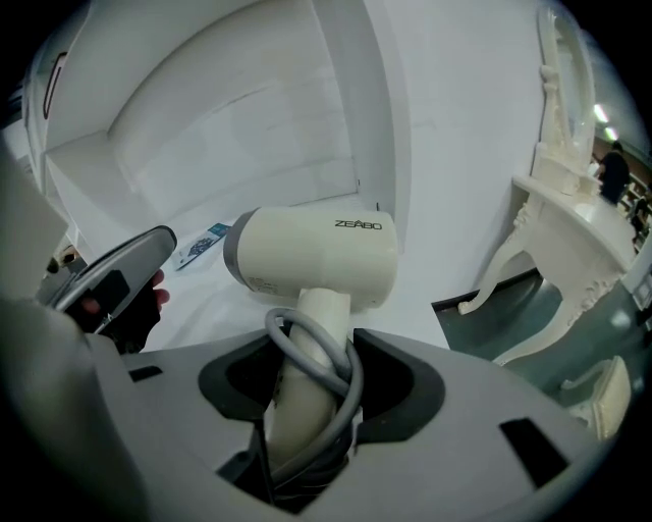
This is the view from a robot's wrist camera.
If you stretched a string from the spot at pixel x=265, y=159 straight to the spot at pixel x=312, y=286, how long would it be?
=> 13.5 inches
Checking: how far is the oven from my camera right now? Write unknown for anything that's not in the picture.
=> unknown
